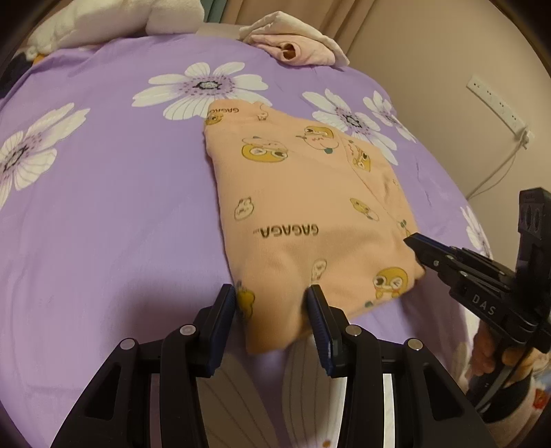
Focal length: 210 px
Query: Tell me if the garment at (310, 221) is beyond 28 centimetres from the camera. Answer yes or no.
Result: no
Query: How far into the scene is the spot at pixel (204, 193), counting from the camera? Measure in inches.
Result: 6.1 inches
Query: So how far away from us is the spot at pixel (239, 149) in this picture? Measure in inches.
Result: 5.9 inches
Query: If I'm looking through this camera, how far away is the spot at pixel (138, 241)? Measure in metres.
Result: 0.117 metres
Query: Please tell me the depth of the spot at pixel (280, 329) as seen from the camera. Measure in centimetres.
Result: 9.8 centimetres
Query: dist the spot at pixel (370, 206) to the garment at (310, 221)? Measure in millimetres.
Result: 73 millimetres
